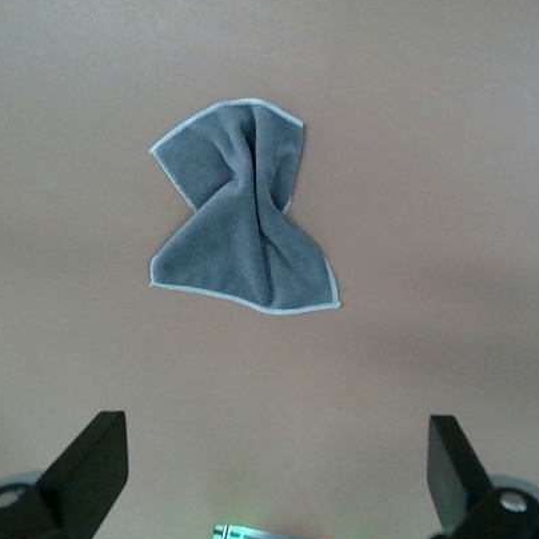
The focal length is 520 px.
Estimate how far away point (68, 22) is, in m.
0.53
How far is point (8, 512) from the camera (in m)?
0.10
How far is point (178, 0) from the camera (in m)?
0.53
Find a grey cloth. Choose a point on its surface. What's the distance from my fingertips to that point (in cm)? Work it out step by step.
Where the fingertips would meet: pixel (282, 426), depth ≈ 16.4 cm
Grey cloth: pixel (231, 159), depth ≈ 55.1 cm
Ahead = object depth - fingertip depth = 55.1 - 16.4 = 38.7 cm
Right of the fingertips ≈ -8.0 cm
Down from the fingertips ≈ -14.4 cm
Straight-line distance = √(ahead² + right² + down²) = √(38.7² + (-8.0)² + (-14.4)²) = 42.1 cm
